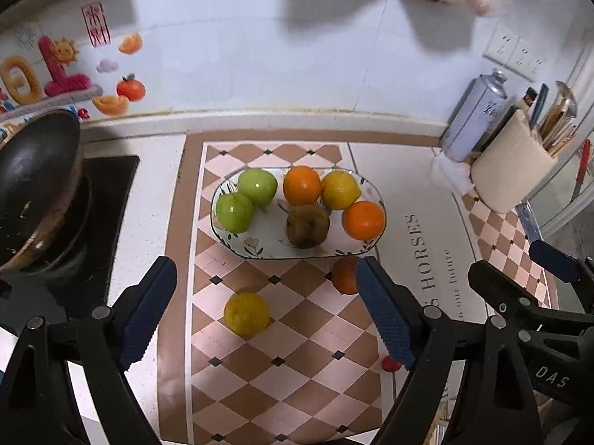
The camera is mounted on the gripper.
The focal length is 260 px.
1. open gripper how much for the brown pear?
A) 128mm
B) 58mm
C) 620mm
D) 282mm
B) 58mm
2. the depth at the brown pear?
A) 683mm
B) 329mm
B) 329mm
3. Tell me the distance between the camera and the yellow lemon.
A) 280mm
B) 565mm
A) 280mm
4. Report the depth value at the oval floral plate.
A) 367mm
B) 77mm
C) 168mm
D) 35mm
A) 367mm
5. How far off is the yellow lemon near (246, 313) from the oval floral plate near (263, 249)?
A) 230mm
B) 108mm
B) 108mm
